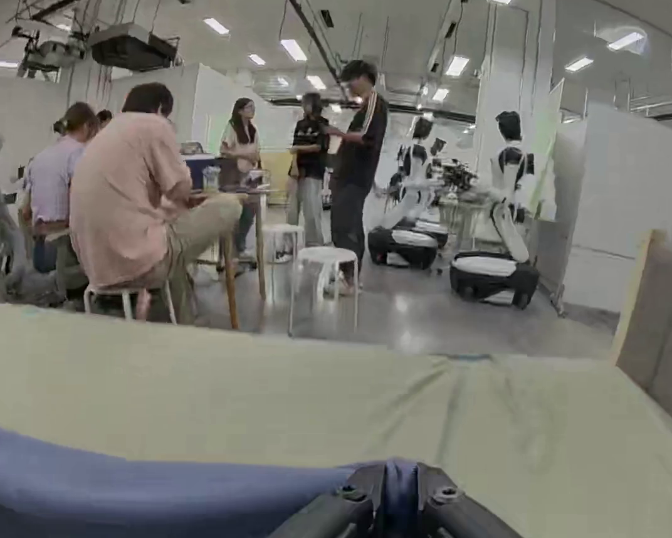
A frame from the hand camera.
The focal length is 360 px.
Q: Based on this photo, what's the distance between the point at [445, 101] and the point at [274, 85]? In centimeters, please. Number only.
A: 350.0
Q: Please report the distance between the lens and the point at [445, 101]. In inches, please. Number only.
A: 253.9
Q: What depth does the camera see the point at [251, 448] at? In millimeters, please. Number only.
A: 456
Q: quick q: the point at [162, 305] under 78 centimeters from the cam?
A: Nope.
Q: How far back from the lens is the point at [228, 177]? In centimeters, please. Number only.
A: 197.0
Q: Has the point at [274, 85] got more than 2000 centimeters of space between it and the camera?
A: Nope.
